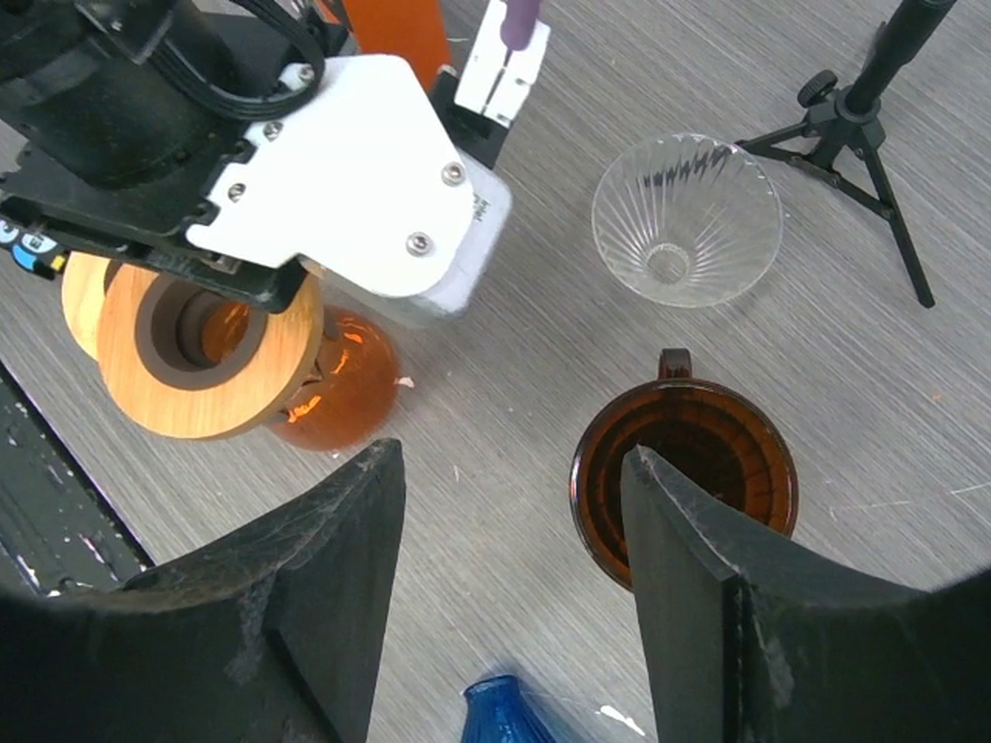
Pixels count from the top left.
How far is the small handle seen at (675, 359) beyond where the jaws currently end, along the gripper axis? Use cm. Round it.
14

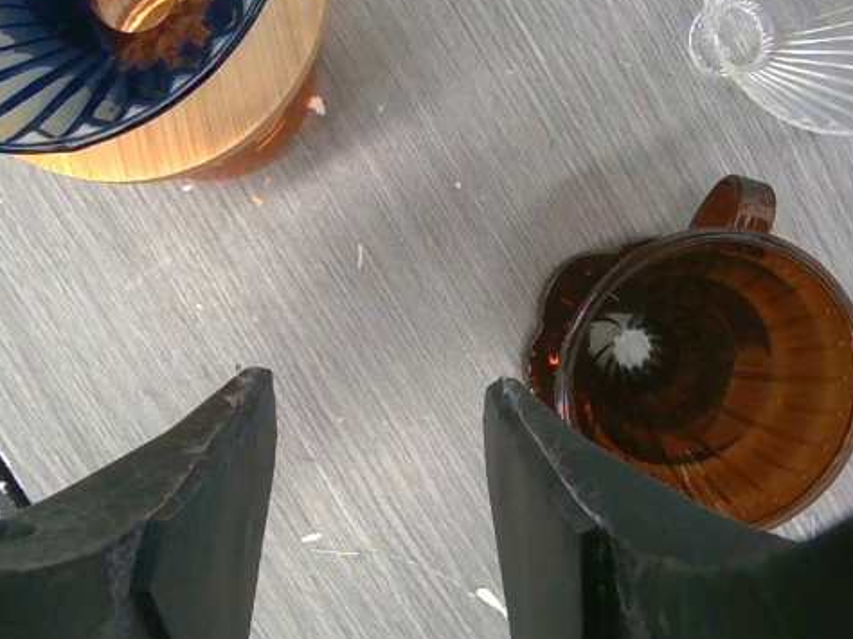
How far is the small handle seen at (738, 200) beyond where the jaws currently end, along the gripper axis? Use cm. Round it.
11

